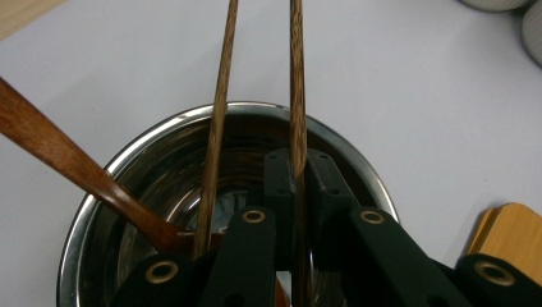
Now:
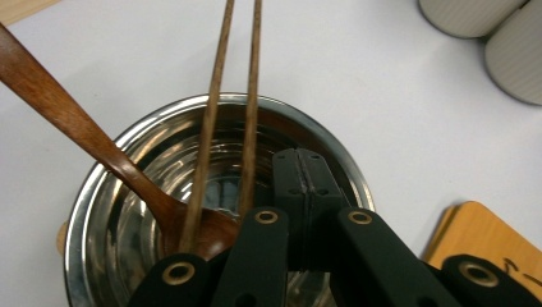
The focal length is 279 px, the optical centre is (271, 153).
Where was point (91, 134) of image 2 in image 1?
[78, 164]
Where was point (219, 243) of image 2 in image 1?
hidden
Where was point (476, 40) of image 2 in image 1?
[510, 12]
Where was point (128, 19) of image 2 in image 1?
[122, 23]
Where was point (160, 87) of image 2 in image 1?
[159, 95]
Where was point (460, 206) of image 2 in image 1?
[500, 209]
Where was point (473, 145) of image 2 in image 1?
[511, 136]
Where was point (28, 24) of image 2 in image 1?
[22, 37]
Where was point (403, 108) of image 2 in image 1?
[427, 99]
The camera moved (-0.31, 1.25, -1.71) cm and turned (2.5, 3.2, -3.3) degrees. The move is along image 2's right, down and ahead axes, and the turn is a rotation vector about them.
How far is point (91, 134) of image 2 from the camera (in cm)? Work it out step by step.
Same point in image 1: (78, 164)
Lens distortion: small
Corrected for the turn = (78, 164) rotated by (-2.5, -3.2, 3.3) degrees = (53, 165)
Parallax in x = 53 − 91 = -38 px
Pixels from centre = 53 − 271 = -218 px
Depth = (focal length × move right − pixels from centre × move ahead) ÷ parallax = (279 × (-0.31) − (-218) × (-1.71)) ÷ (-38) = (-86.49 − 372.78) ÷ (-38) = -459.27 ÷ (-38) = 12.1 cm
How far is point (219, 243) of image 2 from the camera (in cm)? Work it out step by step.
Same point in image 1: hidden, so can't triangulate
Depth ≈ 12.5 cm
